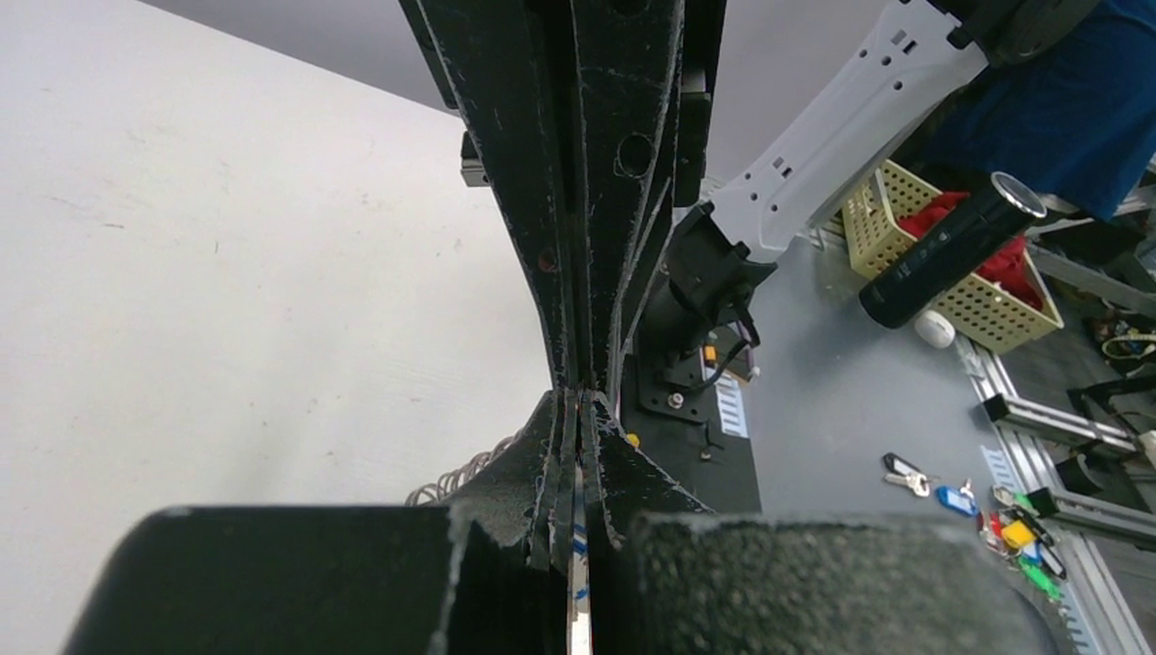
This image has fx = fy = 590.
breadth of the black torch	0.064 m
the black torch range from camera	0.621 m
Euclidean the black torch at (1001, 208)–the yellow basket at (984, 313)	0.226 m
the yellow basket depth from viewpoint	0.794 m
